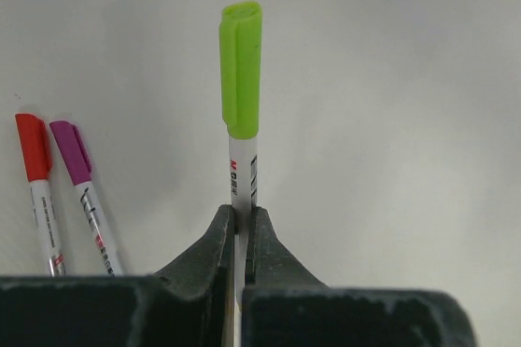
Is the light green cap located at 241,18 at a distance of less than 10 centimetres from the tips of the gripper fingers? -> yes
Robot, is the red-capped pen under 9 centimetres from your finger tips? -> no
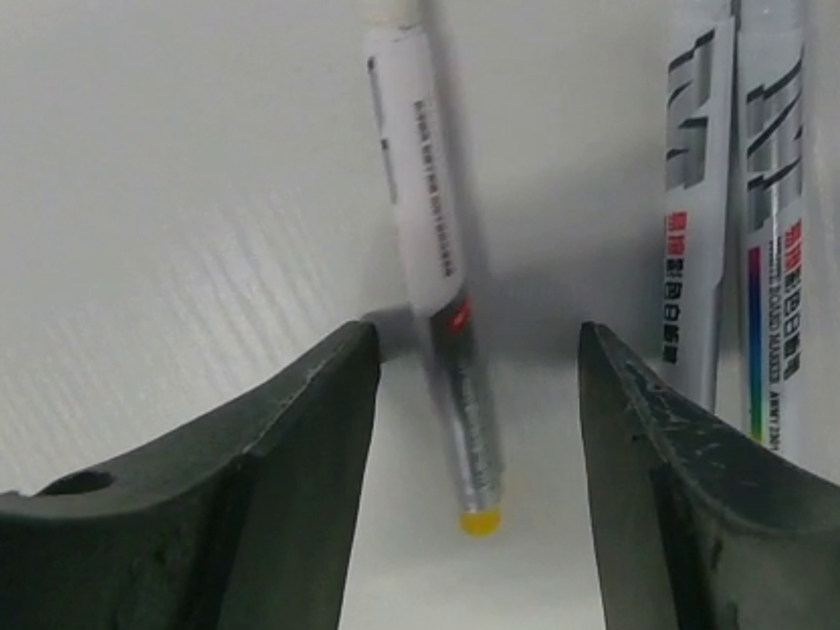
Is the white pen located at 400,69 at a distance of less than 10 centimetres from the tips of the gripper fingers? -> yes
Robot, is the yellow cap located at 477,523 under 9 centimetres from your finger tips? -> yes
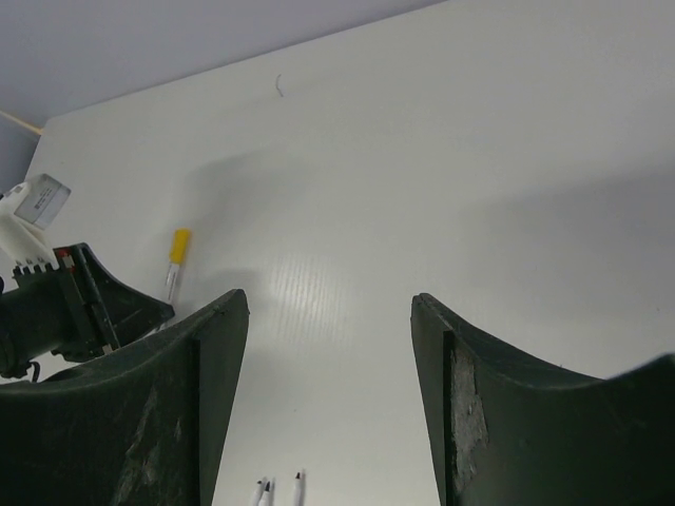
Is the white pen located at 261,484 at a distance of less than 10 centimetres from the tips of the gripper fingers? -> no
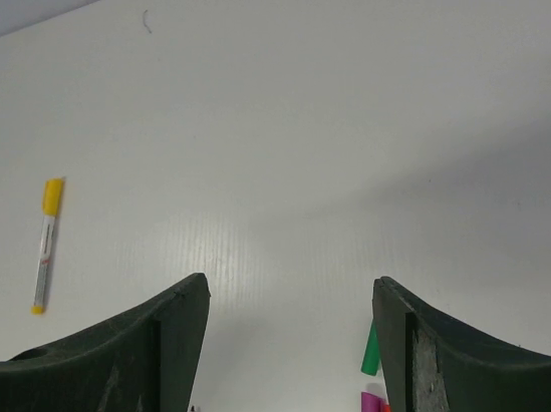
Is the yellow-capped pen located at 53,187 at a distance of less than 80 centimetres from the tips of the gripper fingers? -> yes
